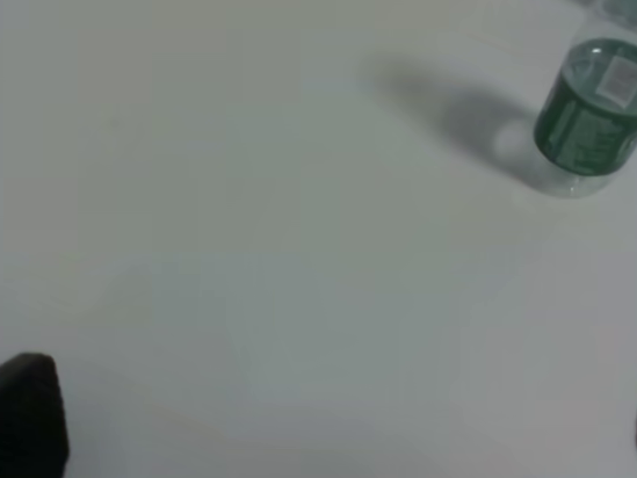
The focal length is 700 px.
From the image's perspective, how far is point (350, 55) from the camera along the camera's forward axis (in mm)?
467

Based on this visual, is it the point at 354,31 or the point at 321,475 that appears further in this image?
the point at 354,31

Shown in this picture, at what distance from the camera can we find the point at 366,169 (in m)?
0.40

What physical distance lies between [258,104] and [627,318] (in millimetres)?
237

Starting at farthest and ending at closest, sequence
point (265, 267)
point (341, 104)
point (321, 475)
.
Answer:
point (341, 104)
point (265, 267)
point (321, 475)

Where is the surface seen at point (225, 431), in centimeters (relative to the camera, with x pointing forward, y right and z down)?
(30.0, -3.9, 8.2)

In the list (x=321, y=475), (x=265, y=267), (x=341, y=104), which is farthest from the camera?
(x=341, y=104)

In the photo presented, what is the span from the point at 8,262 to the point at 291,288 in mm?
138

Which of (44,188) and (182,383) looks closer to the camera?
(182,383)

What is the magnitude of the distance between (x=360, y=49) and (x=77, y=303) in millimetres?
254

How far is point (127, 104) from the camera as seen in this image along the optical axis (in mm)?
417

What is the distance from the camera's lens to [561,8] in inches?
20.60

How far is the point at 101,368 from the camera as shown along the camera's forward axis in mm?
312

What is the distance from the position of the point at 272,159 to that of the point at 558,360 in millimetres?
185

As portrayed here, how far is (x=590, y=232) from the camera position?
1.283ft

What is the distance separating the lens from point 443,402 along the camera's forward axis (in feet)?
1.05

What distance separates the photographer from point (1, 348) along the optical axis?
1.026ft

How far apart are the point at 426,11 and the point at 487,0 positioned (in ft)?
0.17

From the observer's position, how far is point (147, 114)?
0.41 metres

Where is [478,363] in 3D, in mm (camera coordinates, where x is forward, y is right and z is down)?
(332, 75, 58)

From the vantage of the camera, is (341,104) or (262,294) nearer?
(262,294)

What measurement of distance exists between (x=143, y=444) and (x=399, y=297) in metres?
0.14

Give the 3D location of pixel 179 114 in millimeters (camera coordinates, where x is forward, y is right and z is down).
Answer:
(417, -83, -74)
